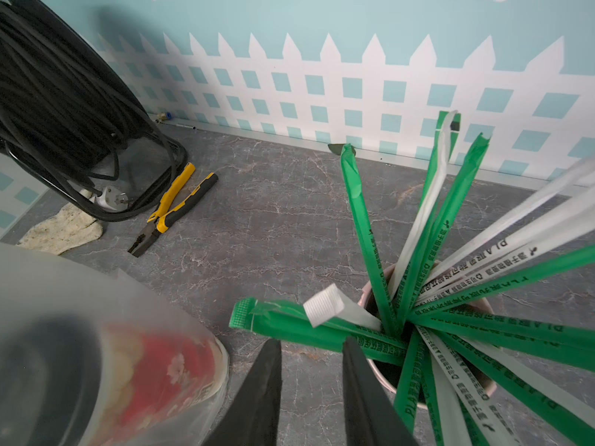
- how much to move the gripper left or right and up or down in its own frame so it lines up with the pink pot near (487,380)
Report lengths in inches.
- right by 4.3 in, down by 2.7 in
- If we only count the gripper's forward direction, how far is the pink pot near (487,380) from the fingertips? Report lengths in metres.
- 0.036 m
